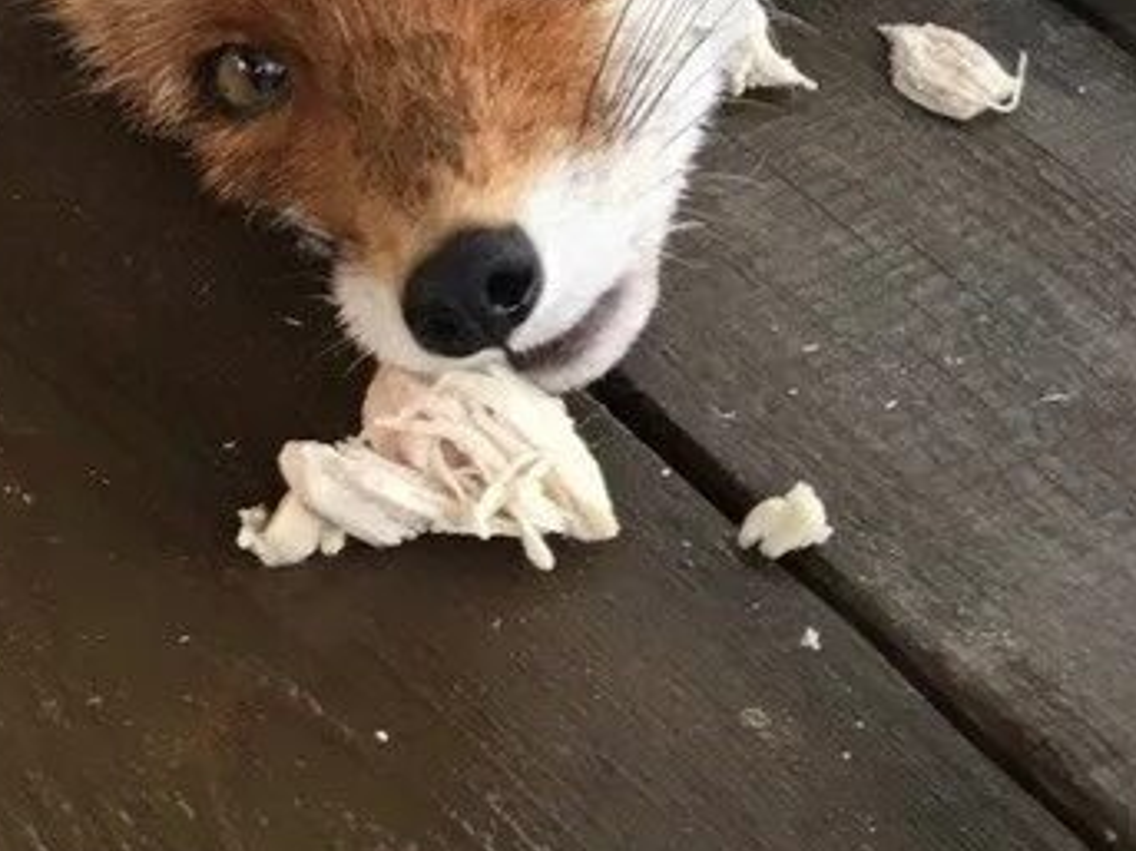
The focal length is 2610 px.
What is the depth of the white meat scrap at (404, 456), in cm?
41.1
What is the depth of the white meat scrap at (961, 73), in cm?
51.4
